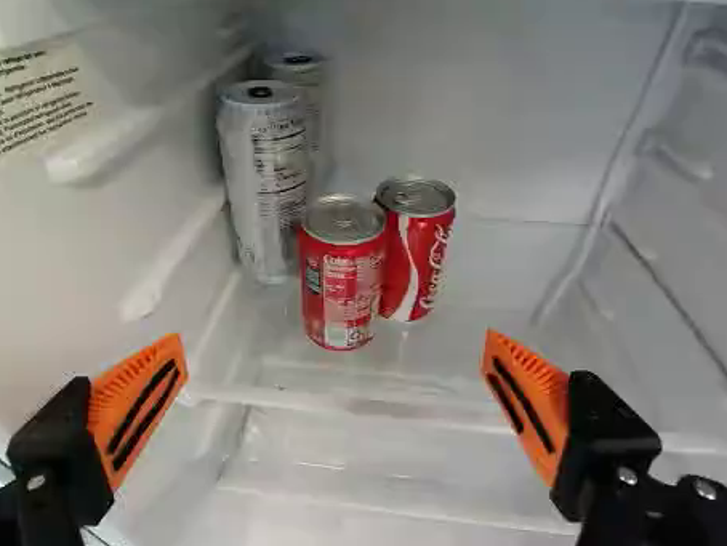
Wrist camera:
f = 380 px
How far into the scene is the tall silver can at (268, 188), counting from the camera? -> 0.276 metres
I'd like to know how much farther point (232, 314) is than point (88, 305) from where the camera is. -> 0.168 metres
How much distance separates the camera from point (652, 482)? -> 0.115 metres
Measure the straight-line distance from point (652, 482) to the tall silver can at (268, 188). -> 0.252 metres
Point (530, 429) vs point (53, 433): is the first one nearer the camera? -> no
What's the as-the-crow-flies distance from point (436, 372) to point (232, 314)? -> 0.256 metres
